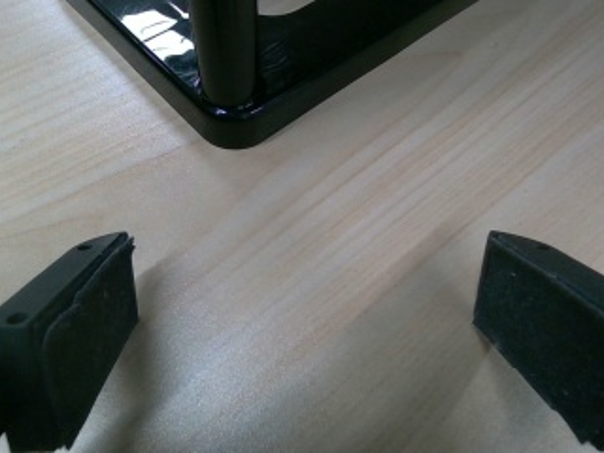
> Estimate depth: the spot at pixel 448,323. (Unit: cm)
10.4
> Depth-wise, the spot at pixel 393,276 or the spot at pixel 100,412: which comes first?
spot at pixel 100,412
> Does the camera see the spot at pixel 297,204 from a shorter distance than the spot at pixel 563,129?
Yep
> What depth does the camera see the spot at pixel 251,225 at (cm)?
11.1
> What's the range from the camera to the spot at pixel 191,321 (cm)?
9.8
